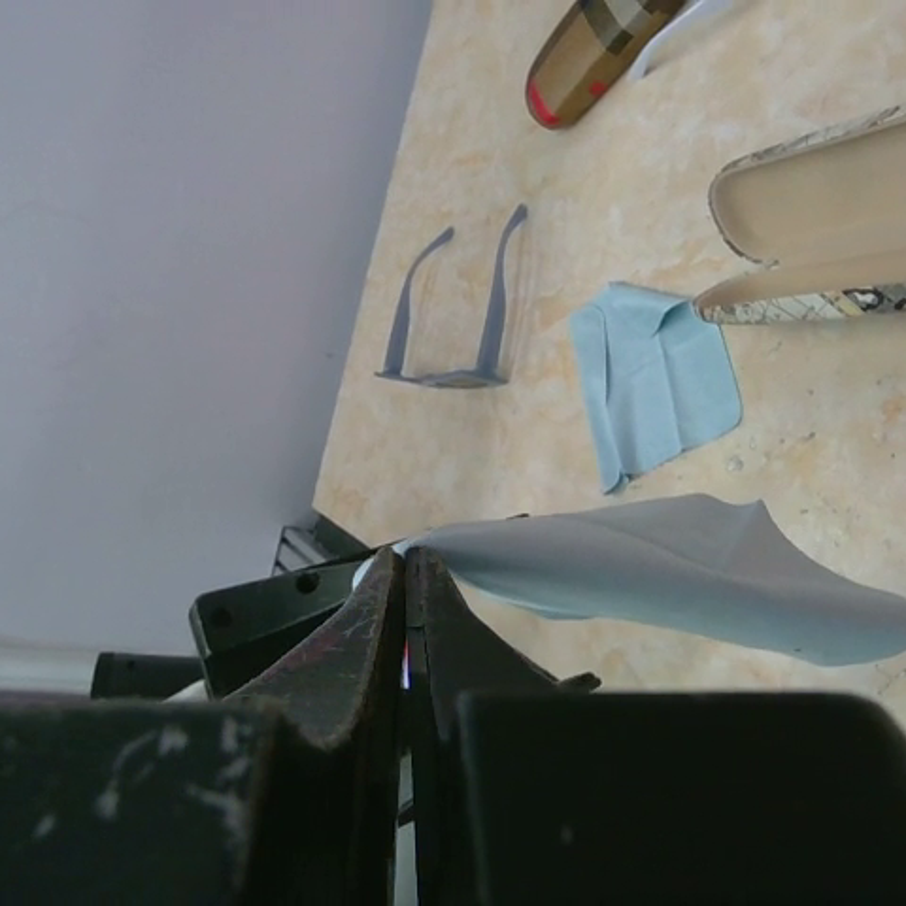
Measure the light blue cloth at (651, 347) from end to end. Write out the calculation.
Real size: about 11.2 cm
Edge pixels: (640, 287), (673, 458)
Size in pixels = sqrt((673 - 640)^2 + (458 - 287)^2) = 174 px
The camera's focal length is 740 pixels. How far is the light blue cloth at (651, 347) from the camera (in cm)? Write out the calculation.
Depth = focal length * real size / size in pixels = 740 * 11.2 / 174 = 47.6 cm
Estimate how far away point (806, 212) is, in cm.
37.2
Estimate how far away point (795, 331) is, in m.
0.384
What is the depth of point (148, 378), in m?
0.776
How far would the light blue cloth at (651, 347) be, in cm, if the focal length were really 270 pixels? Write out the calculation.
Depth = focal length * real size / size in pixels = 270 * 11.2 / 174 = 17.4 cm
